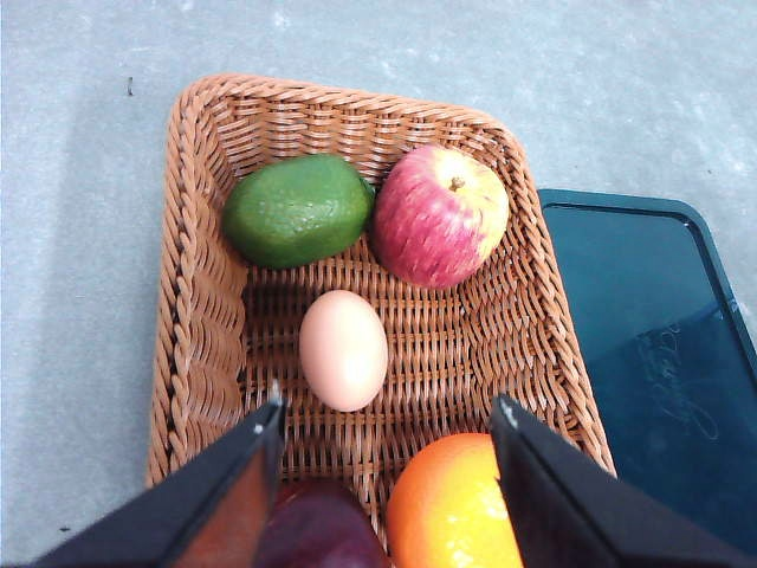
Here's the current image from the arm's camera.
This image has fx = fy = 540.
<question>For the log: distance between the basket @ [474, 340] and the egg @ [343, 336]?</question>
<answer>Straight line: 94mm.</answer>
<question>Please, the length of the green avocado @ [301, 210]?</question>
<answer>That's around 79mm.</answer>
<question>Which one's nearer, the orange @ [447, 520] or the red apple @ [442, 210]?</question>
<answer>The orange, by the look of it.</answer>
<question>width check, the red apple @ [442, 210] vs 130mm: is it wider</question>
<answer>No</answer>
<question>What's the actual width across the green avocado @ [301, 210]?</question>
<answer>About 53mm, judging by the image.</answer>
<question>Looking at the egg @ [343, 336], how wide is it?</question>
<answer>I'd estimate 42mm.</answer>
